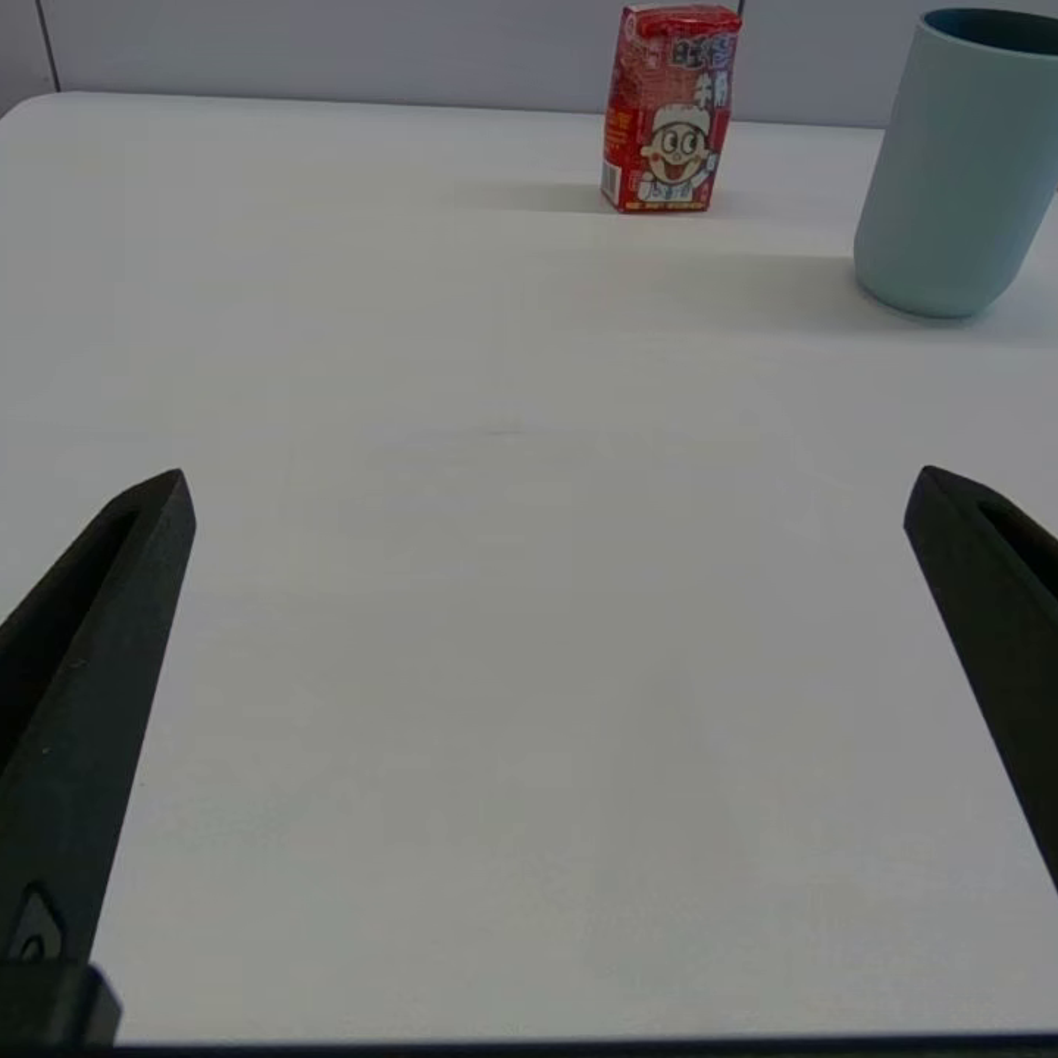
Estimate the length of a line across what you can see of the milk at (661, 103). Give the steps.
Actual size ≈ 5.8 cm
Endpoints: (609, 97), (730, 113)
Size in the image = √((730 - 609)² + (113 - 97)²) = 122 px
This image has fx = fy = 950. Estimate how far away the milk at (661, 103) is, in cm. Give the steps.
Depth = focal length × actual size / size in the image = 950 × 5.8 / 122 = 45.2 cm
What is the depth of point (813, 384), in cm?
35.5
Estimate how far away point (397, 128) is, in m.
0.544
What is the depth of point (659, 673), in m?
0.242
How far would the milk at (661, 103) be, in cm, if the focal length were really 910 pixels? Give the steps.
Depth = focal length × actual size / size in the image = 910 × 5.8 / 122 = 43.3 cm
